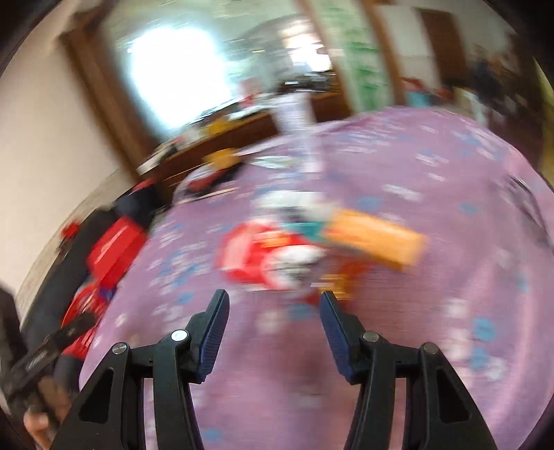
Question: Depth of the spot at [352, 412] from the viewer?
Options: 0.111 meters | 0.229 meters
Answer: 0.111 meters

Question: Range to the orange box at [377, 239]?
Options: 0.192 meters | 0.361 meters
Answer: 0.192 meters

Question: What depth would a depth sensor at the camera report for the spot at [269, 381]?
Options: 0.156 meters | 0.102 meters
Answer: 0.156 meters

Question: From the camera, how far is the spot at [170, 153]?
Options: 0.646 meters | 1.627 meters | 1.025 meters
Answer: 1.025 meters

